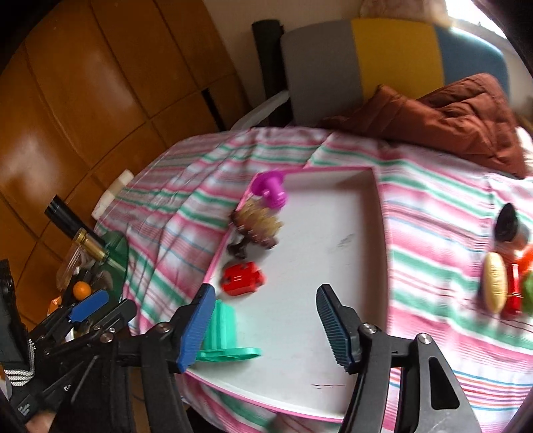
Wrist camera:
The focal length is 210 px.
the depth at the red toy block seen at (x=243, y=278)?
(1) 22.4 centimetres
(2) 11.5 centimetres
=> (1) 22.4 centimetres
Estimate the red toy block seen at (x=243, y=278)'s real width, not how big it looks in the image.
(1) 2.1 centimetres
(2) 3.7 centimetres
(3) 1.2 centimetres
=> (2) 3.7 centimetres
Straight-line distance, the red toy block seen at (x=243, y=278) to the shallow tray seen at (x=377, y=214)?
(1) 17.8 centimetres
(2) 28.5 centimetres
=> (1) 17.8 centimetres
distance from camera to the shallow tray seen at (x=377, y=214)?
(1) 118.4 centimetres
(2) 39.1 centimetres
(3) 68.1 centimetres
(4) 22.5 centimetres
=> (4) 22.5 centimetres
